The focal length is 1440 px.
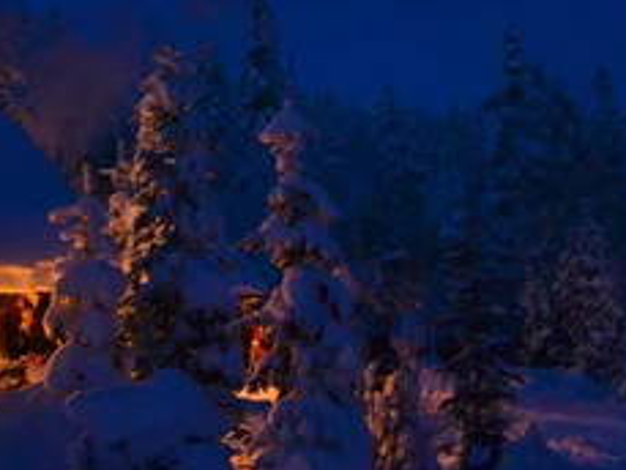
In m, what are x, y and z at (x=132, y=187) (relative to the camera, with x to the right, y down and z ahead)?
(-3.21, -0.85, 25.52)

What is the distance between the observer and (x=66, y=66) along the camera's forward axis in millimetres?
65138

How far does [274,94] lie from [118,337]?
44123mm

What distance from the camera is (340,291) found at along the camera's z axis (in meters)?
20.2

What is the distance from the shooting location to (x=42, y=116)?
61.5 metres

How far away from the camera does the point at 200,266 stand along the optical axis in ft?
81.8

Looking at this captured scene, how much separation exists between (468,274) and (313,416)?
45.6ft

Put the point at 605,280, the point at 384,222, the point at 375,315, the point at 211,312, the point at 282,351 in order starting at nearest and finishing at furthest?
1. the point at 282,351
2. the point at 211,312
3. the point at 375,315
4. the point at 605,280
5. the point at 384,222

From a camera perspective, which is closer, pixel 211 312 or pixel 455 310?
pixel 211 312

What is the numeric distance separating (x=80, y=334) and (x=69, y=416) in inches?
134

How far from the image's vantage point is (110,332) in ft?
76.9

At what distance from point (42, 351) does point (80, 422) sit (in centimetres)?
1189

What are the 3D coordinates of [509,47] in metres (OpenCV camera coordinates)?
(9.76, -9.32, 73.19)

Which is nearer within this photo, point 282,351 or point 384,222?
point 282,351

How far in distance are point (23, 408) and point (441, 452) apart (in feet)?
45.4

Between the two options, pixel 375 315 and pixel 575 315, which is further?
pixel 575 315

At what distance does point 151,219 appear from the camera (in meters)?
24.9

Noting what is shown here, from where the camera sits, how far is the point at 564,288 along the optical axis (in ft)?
188

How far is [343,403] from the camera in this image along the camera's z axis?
20097mm

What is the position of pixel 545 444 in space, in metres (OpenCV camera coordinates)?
(6.25, 5.65, 39.31)

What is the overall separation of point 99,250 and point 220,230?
142 inches

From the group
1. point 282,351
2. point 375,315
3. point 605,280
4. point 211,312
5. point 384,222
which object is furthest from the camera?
point 384,222

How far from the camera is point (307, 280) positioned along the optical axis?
20038 millimetres
